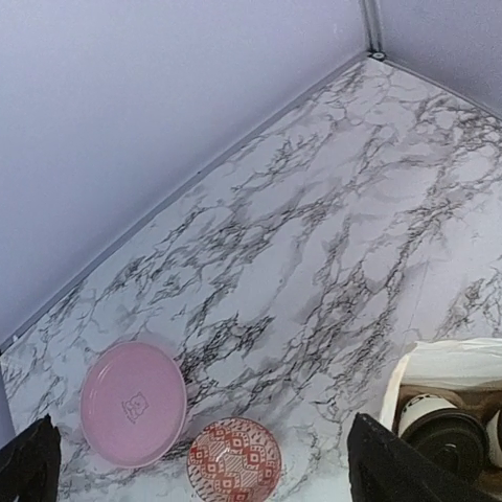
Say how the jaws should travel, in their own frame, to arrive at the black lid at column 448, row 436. right by 199 millimeters / down by 132 millimeters / forward by 71 millimeters
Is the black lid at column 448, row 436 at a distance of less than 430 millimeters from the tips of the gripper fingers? yes
